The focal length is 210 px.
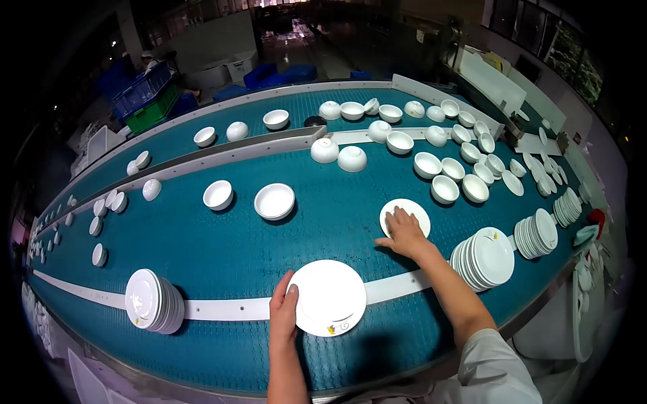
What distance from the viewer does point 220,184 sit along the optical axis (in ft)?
1.949

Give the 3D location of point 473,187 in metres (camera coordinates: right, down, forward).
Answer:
(0.507, -0.077, 0.572)

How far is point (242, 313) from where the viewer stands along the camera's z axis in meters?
0.440

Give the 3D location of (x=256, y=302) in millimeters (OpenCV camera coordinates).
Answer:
(-168, 227, 458)

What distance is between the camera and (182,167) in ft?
2.256

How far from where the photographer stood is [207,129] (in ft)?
2.401

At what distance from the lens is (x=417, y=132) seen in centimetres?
78.2

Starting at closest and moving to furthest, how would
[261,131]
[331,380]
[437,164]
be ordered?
[331,380] → [437,164] → [261,131]

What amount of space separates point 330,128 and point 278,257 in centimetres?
54.1

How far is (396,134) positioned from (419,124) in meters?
0.224

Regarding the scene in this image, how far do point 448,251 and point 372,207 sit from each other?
265 millimetres

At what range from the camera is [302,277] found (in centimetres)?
39.0

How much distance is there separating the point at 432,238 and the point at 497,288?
28.2 centimetres

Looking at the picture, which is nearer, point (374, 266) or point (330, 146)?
point (374, 266)

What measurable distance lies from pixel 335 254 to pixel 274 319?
0.244 m

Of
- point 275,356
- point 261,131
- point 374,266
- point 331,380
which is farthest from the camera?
point 261,131

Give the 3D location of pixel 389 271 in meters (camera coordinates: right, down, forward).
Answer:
(0.168, 0.157, 0.501)

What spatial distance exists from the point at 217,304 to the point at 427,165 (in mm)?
764

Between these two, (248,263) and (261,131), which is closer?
(248,263)

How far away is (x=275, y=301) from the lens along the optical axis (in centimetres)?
35.3

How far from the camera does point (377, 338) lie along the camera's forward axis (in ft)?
1.343

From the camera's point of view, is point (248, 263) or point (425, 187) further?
point (425, 187)

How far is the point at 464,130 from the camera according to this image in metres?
0.758
